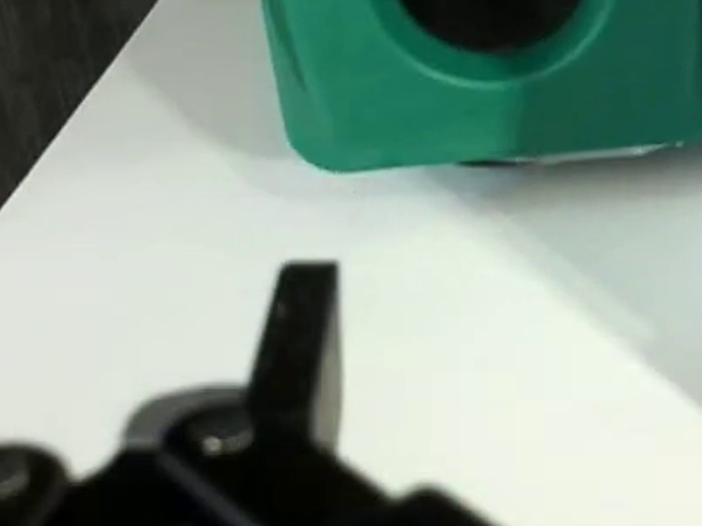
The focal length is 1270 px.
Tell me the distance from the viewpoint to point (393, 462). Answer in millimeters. 653mm
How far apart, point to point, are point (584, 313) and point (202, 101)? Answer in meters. 0.459m
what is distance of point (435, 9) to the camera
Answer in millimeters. 811mm
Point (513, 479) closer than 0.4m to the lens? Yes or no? No
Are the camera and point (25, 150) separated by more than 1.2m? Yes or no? Yes
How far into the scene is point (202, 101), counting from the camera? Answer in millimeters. 1082mm
